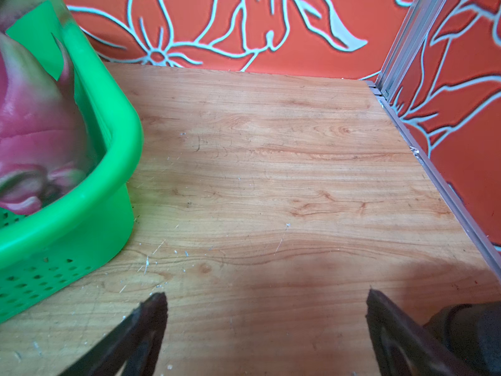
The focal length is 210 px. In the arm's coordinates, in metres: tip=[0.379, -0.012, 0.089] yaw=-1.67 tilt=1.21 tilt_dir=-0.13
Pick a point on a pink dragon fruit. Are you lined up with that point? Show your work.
Pink dragon fruit: pixel (32, 159)
Spot straight below the gripper: (261, 335)
Error right in the image ≈ -0.165 m
Error up in the image ≈ 0.082 m
Image right, in the arm's axes = (cos(yaw), sin(yaw)) = (cos(-1.67), sin(-1.67)) = (-0.099, -0.995)
Image up, in the arm's axes = (-sin(yaw), cos(yaw)) = (0.995, -0.099)
Move = error right × image right + error up × image up = -0.165 × (-0.099, -0.995) + 0.082 × (0.995, -0.099) = (0.098, 0.156) m
Target = tip + move = (0.379, -0.012) + (0.098, 0.156) = (0.477, 0.144) m
Distance to move = √(0.098² + 0.156²) = 0.184 m
Lined up (within 0.02 m)? 0.184 ≥ 0.02, so no
